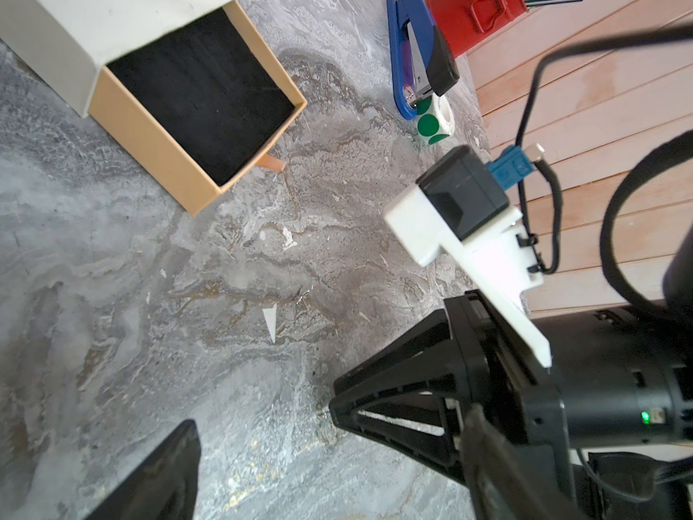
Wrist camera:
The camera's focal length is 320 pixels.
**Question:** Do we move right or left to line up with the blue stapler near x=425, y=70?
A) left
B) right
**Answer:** B)

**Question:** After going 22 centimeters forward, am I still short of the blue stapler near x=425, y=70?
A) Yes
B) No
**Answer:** A)

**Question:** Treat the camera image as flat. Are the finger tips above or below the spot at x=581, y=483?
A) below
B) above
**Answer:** B)

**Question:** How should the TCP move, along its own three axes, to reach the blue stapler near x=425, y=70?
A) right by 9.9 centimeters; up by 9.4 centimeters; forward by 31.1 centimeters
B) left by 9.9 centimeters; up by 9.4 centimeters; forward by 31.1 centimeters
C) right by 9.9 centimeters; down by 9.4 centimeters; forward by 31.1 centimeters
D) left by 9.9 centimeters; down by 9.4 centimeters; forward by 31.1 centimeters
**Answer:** A)

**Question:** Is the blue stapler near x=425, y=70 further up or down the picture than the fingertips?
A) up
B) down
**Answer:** A)

